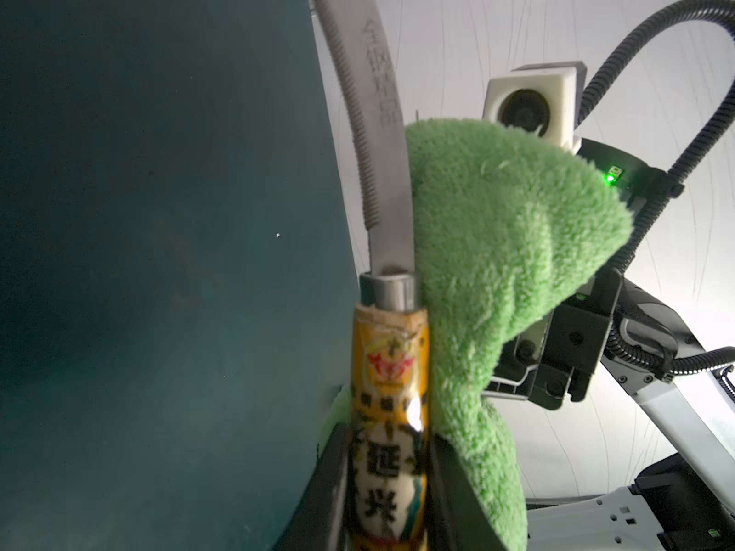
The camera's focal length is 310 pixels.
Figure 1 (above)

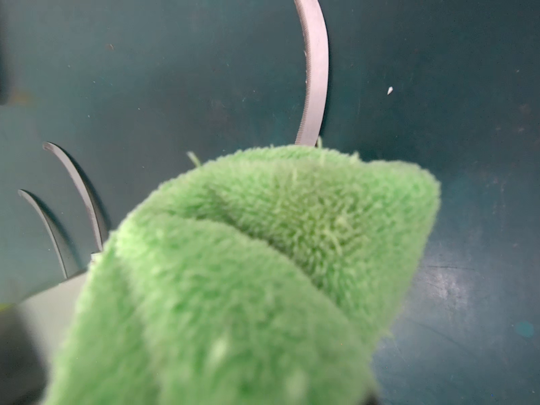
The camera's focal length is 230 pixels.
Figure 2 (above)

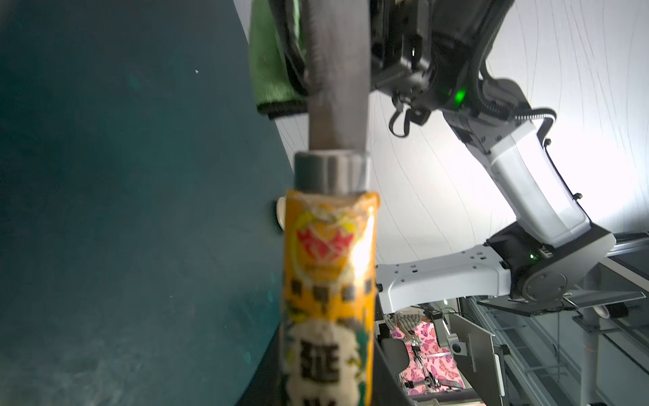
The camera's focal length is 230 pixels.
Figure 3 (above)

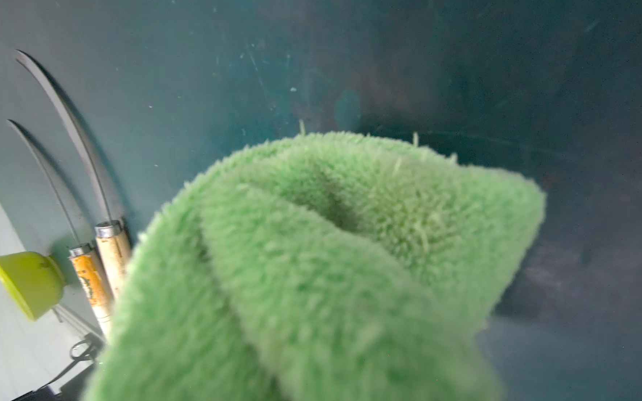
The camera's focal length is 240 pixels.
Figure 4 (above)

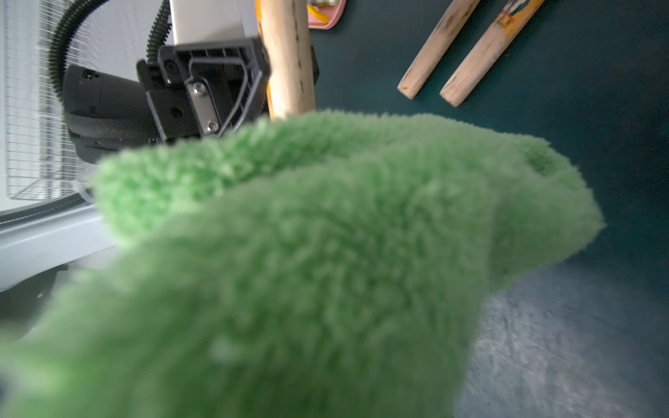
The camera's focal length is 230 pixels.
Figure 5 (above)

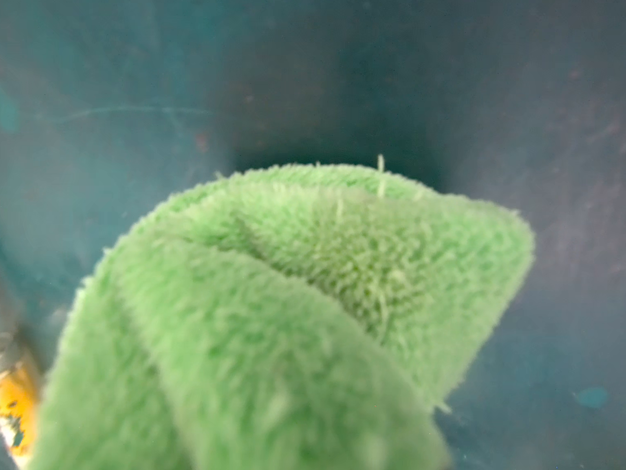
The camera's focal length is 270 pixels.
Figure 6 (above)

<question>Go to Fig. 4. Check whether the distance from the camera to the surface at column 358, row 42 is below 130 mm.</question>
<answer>Yes</answer>
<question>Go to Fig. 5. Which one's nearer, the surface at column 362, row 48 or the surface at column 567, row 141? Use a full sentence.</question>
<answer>Of the surface at column 362, row 48 and the surface at column 567, row 141, the shallower in depth is the surface at column 567, row 141.</answer>
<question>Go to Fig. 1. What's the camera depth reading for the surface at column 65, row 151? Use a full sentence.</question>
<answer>The depth of the surface at column 65, row 151 is 137 mm.</answer>
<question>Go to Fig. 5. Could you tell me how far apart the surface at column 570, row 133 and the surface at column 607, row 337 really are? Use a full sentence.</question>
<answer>Measured point to point, the surface at column 570, row 133 and the surface at column 607, row 337 are 138 mm apart.</answer>
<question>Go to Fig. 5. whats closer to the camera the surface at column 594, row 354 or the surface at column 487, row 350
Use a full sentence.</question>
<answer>Of the surface at column 487, row 350 and the surface at column 594, row 354, the one nearer the lens is the surface at column 594, row 354.</answer>
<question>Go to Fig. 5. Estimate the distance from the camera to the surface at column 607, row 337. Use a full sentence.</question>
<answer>Along the camera's viewing axis, the surface at column 607, row 337 is 160 mm out.</answer>
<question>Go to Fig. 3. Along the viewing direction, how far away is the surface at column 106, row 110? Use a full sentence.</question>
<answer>The surface at column 106, row 110 appears at a camera distance of 169 mm.</answer>
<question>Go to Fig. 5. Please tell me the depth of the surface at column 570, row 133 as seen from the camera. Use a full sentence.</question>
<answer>The camera is separated from the surface at column 570, row 133 by 180 mm.</answer>
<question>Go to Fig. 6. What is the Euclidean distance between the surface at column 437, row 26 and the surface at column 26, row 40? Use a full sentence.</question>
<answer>The distance separating the surface at column 437, row 26 and the surface at column 26, row 40 is roughly 111 mm.</answer>
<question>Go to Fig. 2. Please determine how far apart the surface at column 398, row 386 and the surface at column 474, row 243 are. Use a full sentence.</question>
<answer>The real-world distance between the surface at column 398, row 386 and the surface at column 474, row 243 is approximately 120 mm.</answer>
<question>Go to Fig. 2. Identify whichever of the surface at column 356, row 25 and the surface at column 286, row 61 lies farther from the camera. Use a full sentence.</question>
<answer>Between the surface at column 356, row 25 and the surface at column 286, row 61, the one lying at greater depth is the surface at column 286, row 61.</answer>
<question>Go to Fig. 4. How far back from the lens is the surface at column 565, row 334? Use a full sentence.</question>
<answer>The surface at column 565, row 334 sits 87 mm from the camera.</answer>
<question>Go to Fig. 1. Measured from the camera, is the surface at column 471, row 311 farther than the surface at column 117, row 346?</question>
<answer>No</answer>
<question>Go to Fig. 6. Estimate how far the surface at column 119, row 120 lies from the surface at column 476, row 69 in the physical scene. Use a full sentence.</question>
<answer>As the crow flies, the surface at column 476, row 69 to the surface at column 119, row 120 is 99 mm.</answer>
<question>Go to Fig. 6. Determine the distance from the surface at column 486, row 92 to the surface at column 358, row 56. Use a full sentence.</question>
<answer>A string stretched from the surface at column 486, row 92 to the surface at column 358, row 56 would measure 32 mm.</answer>
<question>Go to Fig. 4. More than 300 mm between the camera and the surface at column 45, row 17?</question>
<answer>No</answer>
